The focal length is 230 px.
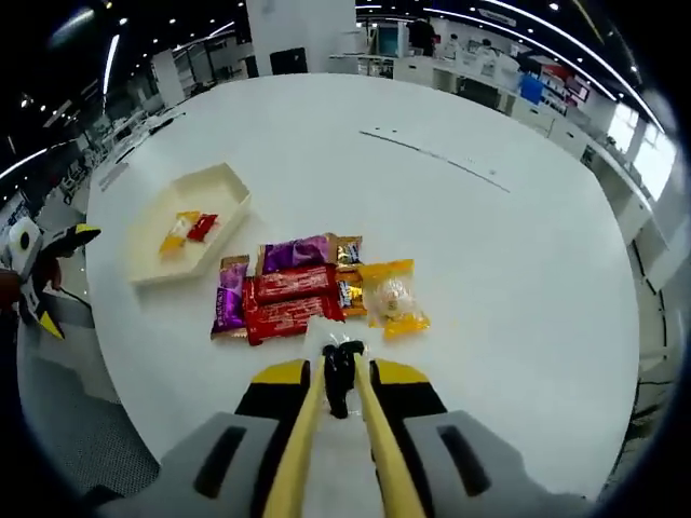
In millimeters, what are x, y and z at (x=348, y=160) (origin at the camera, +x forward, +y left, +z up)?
(329, -9, 156)

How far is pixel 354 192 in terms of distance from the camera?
284 millimetres

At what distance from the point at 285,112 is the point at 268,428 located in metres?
0.627

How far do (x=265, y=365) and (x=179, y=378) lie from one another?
98mm

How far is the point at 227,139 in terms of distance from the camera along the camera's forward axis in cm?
42.3

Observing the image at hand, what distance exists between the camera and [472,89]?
1.868 metres

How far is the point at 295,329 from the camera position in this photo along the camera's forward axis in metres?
0.177

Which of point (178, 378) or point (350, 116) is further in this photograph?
point (350, 116)

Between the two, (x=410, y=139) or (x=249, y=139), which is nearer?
(x=410, y=139)

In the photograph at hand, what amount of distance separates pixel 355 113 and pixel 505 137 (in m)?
0.406

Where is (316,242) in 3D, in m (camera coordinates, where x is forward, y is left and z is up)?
(0.213, 0.024, 0.017)

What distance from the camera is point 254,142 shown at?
1.287ft

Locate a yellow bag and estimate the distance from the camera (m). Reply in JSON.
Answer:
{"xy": [393, 295], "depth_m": 0.185}

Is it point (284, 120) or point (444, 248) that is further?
point (284, 120)

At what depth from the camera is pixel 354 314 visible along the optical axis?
0.621ft

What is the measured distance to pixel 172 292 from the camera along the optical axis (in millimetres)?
210

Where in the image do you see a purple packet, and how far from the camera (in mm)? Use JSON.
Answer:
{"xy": [294, 253], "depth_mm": 214}

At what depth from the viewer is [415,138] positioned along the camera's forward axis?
0.372 m

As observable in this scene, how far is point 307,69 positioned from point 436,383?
9.904ft
